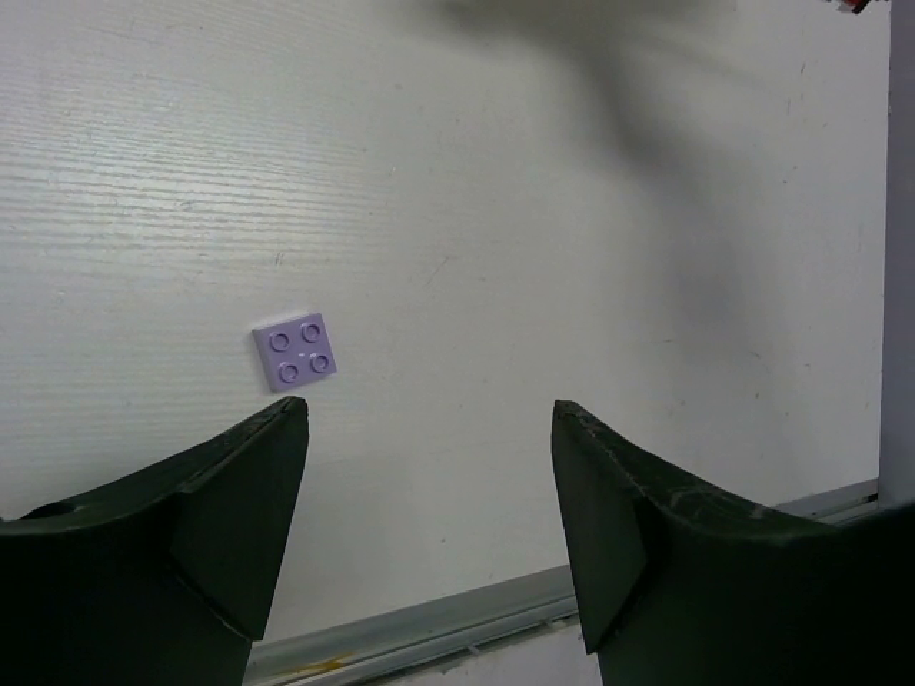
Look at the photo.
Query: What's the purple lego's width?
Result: About 33 mm
